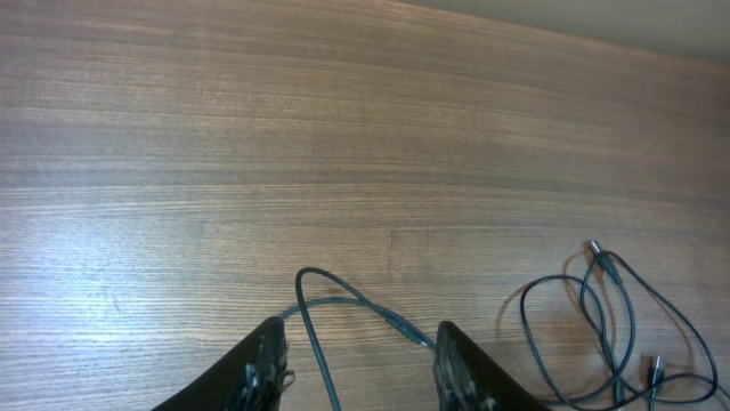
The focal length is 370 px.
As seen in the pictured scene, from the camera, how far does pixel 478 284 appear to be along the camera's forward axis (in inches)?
13.89

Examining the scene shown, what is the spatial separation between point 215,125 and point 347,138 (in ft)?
0.408

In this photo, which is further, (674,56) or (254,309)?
(674,56)

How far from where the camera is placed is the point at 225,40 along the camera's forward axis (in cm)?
37.0

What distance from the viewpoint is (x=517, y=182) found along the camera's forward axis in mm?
400

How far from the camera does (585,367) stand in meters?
0.353

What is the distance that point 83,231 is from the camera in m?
0.288

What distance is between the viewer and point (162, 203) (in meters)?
0.309

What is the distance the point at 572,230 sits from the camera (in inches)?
15.68

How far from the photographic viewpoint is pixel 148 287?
287 mm

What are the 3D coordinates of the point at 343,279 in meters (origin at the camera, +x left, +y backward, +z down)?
(0.019, -0.325, 0.064)

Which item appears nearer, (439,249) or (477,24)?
(439,249)

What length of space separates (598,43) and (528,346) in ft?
1.390

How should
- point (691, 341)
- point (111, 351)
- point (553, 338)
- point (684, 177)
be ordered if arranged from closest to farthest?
point (111, 351) < point (553, 338) < point (691, 341) < point (684, 177)

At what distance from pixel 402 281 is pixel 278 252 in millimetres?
113

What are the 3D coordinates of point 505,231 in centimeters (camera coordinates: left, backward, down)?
(-14.4, -37.8, 2.5)

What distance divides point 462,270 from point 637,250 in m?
0.220

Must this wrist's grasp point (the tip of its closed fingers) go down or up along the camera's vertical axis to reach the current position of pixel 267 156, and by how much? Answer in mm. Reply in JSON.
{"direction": "up", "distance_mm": 80}

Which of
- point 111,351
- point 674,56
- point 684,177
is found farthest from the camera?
point 674,56

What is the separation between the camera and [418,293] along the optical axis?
33.6 centimetres

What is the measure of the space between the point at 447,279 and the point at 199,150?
256mm

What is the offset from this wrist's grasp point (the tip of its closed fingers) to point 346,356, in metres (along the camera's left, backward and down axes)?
(0.015, -0.210, 0.091)

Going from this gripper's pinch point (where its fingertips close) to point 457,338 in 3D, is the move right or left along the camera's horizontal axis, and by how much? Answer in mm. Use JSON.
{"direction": "right", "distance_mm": 21}

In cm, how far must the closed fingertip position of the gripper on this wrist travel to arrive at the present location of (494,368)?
3.7

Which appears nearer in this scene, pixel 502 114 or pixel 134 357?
pixel 134 357

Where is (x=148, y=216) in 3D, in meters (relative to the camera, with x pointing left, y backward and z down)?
(0.179, -0.303, 0.008)

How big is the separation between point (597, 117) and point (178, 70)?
1.580 ft
